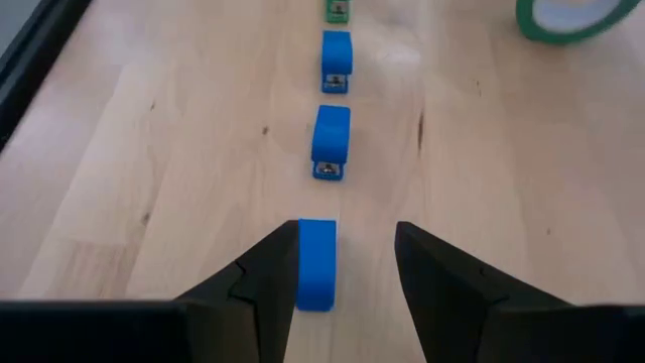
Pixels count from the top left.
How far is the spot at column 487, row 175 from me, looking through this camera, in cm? Roughly 17.3cm from the viewpoint.
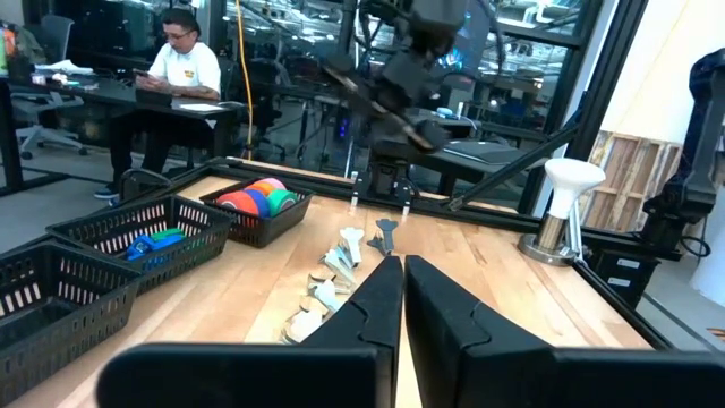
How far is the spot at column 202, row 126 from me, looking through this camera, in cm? Roughly 206.5cm from the viewpoint.
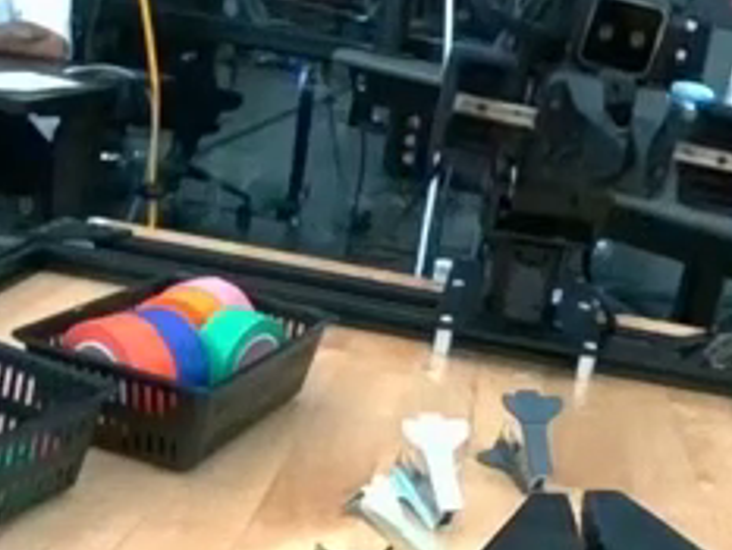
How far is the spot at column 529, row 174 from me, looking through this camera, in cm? Roughly 58.9cm from the viewpoint.
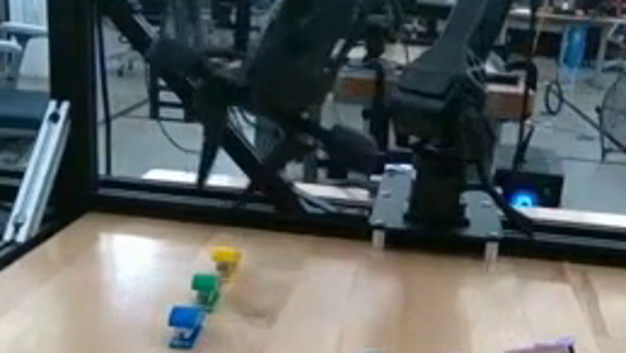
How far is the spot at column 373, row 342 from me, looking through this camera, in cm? Roughly 54.1cm from the viewpoint.
